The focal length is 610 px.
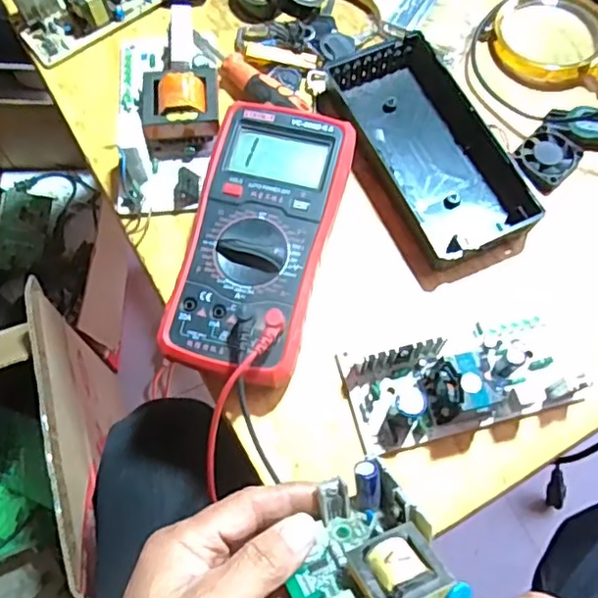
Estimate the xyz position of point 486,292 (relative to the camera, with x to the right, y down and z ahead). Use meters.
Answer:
(0.129, -0.004, 0.416)

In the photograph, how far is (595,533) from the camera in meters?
0.567

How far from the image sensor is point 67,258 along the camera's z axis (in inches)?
37.71

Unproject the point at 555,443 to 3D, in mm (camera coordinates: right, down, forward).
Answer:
(162, 91, 383)

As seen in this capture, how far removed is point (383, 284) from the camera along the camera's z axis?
42.1 cm

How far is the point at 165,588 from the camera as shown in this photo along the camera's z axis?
0.268 metres

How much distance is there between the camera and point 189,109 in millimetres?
432

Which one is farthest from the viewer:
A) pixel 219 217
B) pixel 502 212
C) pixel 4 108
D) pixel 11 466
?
pixel 4 108

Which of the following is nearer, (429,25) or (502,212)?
(502,212)

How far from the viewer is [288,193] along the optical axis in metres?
0.393

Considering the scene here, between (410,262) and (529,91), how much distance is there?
17.9 centimetres

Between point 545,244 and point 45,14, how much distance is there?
0.445m

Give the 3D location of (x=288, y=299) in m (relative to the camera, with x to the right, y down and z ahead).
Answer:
(-0.006, 0.000, 0.375)

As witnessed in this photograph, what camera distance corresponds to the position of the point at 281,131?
16.21 inches

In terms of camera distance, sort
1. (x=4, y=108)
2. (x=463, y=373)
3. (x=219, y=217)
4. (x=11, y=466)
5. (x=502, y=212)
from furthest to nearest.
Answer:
(x=4, y=108), (x=11, y=466), (x=502, y=212), (x=219, y=217), (x=463, y=373)

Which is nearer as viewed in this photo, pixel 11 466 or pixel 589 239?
pixel 589 239

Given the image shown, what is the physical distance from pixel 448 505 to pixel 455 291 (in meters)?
0.140

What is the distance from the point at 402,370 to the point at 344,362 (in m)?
0.037

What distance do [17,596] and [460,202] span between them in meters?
0.648

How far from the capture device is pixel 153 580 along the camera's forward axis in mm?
271

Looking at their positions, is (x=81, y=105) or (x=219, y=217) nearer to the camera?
(x=219, y=217)

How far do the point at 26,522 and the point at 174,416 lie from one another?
0.397m

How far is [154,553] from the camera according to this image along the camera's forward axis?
0.942 feet
